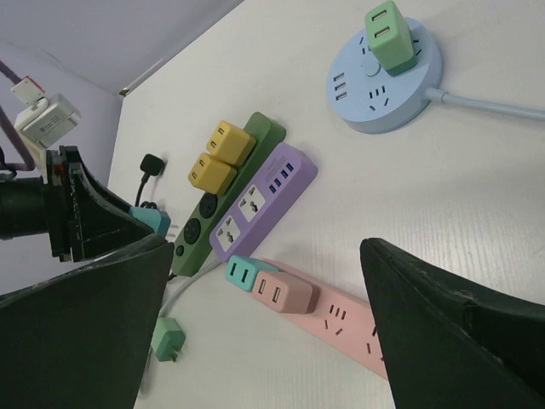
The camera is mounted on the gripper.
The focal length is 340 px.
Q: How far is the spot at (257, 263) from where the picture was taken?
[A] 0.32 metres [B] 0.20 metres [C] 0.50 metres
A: [A]
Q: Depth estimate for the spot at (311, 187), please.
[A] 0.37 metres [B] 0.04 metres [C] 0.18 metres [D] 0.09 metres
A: [A]
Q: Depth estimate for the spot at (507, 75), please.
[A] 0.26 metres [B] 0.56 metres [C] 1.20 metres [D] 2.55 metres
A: [A]
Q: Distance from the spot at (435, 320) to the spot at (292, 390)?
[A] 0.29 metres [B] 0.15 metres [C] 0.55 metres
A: [A]
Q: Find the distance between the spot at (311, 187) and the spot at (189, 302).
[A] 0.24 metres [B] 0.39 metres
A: [A]
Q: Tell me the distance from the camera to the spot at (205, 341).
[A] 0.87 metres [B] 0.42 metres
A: [B]
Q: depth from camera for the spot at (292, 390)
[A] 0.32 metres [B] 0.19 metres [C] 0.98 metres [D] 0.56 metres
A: [A]
